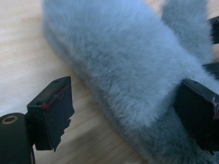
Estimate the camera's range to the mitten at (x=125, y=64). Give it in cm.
8.9 centimetres or so.
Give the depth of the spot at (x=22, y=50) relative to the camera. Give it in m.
Somewhere near 0.133 metres.
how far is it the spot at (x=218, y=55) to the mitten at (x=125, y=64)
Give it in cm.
It's about 16.1 centimetres.
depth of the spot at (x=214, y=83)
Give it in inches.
It's 3.6 inches away.
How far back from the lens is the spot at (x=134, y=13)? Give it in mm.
Roughly 95 millimetres from the viewpoint.
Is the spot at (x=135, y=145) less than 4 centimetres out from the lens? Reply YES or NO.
NO
